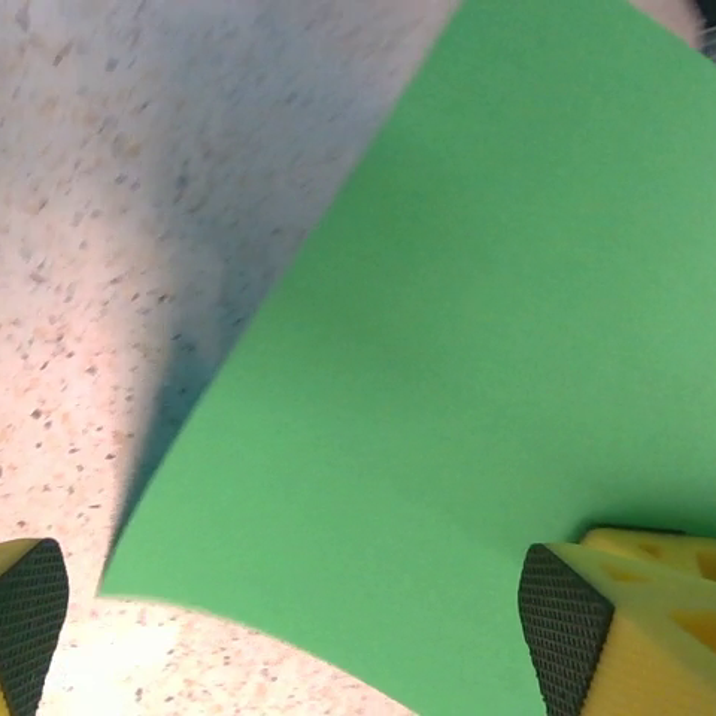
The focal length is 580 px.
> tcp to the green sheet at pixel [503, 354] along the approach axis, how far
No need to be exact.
6 centimetres.
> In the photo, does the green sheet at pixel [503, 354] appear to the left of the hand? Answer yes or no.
No.
